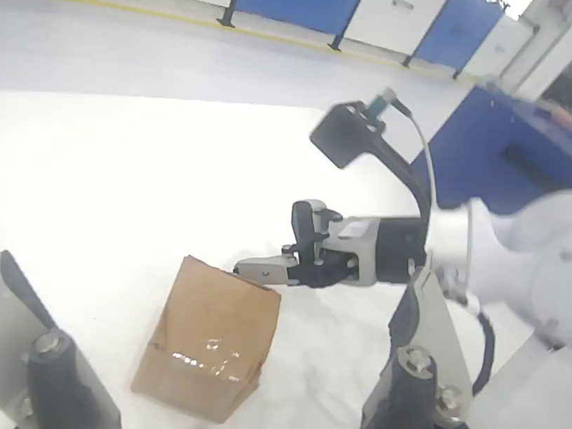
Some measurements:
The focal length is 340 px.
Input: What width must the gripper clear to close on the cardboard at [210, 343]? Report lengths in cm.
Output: 7.4 centimeters.
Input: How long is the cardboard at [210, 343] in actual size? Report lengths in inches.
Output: 4.3 inches.
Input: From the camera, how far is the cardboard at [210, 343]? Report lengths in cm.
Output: 21.8 centimeters.
